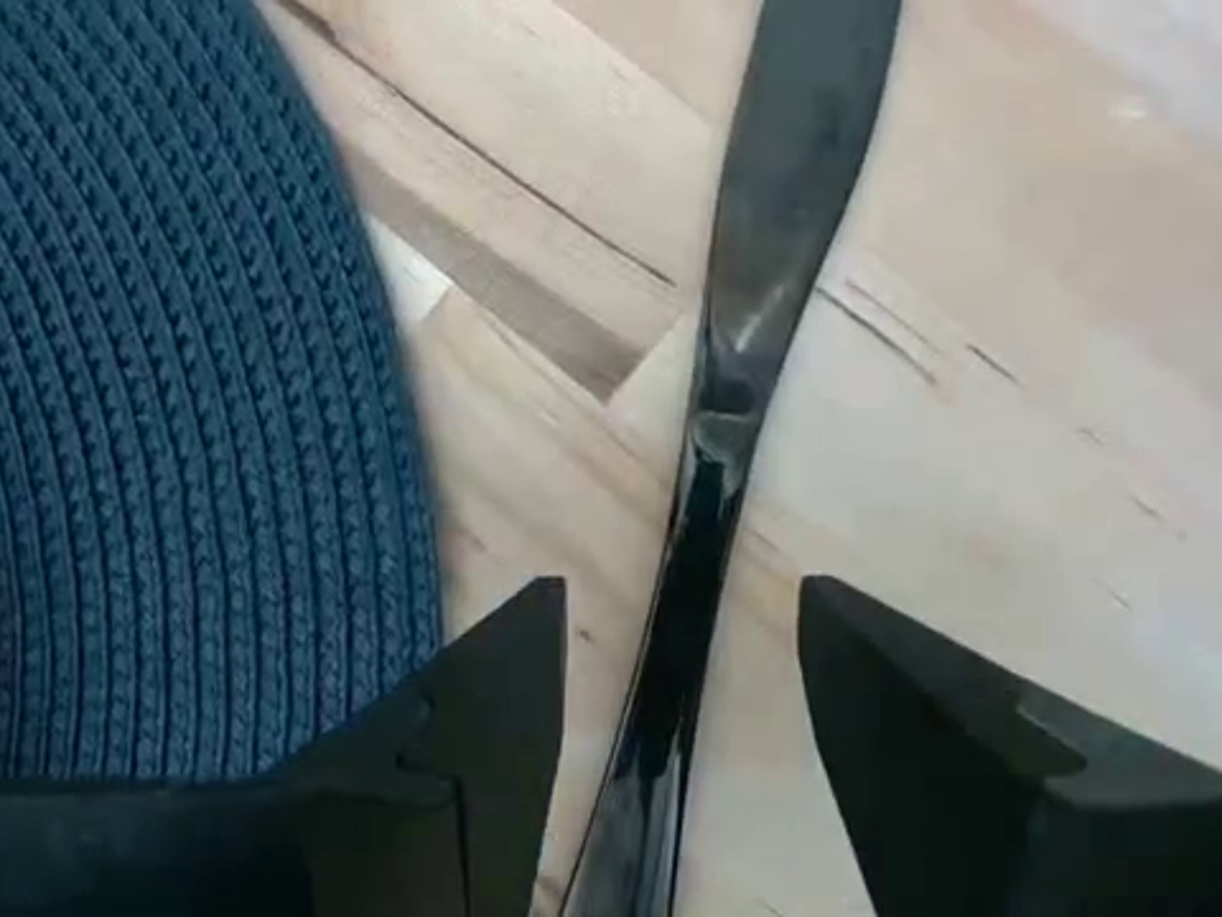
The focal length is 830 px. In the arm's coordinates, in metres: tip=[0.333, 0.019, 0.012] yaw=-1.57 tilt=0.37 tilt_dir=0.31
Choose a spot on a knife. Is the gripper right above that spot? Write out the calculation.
Knife: at (765, 278)
Going straight down, the gripper lands at: (684, 584)
Offset right in the image ~ 0.012 m
Offset up in the image ~ 0.046 m
Image right, in the arm's axes = (cos(yaw), sin(yaw)) = (cos(-1.57), sin(-1.57)) = (0.001, -1.000)
Image up, in the arm's axes = (-sin(yaw), cos(yaw)) = (1.000, 0.001)
Move = offset right * image right + offset up * image up = 0.012 * (0.001, -1.000) + 0.046 * (1.000, 0.001) = (0.046, -0.012) m
New position = tip + move = (0.333, 0.019) + (0.046, -0.012) = (0.379, 0.007) m
Length of the move = sqrt(0.046**2 + (-0.012)**2) = 0.048 m
Lined up (within 0.02 m)? 0.048 >= 0.02, so no
